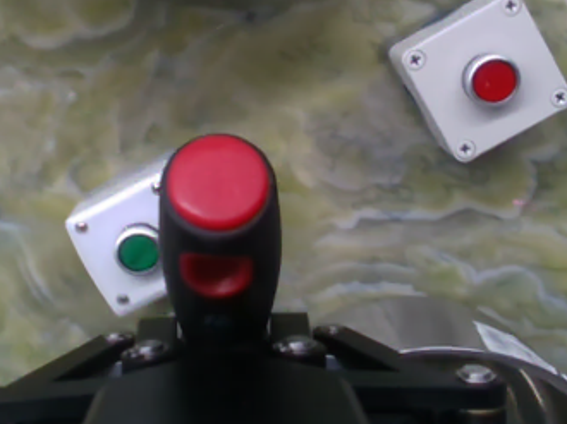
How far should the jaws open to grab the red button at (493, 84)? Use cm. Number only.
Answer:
2.5
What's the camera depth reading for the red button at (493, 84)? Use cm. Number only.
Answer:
42.9
